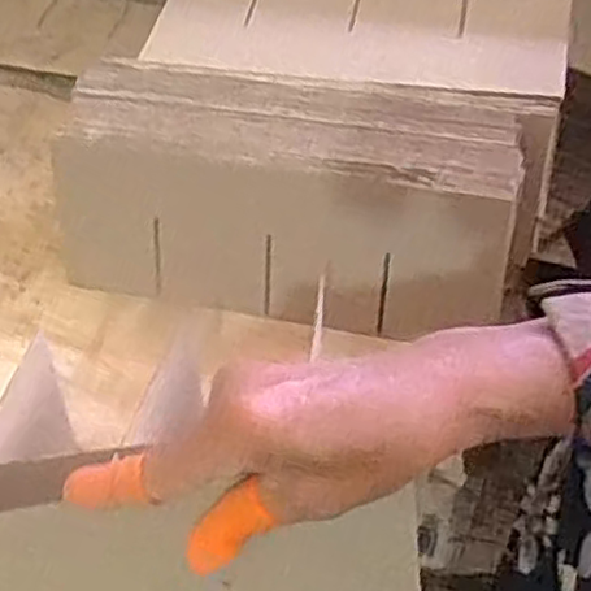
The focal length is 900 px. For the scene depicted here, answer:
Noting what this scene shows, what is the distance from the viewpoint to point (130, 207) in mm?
698

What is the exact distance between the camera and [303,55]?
74.0cm

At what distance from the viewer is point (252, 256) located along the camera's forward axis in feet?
2.276

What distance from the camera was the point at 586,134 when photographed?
796 mm

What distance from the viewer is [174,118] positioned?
2.256 feet

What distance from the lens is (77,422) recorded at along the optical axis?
25.17 inches

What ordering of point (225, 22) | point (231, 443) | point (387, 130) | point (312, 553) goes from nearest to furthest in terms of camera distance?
point (231, 443)
point (312, 553)
point (387, 130)
point (225, 22)

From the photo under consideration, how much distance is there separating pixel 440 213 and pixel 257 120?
157 mm

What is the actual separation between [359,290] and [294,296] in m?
0.053

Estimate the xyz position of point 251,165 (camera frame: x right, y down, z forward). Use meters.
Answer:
(-0.032, -0.094, 0.648)

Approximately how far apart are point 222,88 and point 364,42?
0.134m

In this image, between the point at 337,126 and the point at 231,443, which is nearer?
the point at 231,443

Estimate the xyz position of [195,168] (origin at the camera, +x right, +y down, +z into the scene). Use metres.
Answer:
(-0.074, -0.094, 0.662)

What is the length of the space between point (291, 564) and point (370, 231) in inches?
12.30

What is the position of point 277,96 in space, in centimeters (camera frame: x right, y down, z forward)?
(-1.4, -15.6, 70.6)

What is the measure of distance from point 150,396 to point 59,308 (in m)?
0.264

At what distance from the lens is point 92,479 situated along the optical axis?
1.132ft

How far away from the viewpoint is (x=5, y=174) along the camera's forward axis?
2.762 ft

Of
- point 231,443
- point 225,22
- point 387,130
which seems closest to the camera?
point 231,443

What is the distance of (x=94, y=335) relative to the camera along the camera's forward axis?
714 mm

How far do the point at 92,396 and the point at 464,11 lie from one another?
438 mm

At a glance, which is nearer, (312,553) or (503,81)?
(312,553)
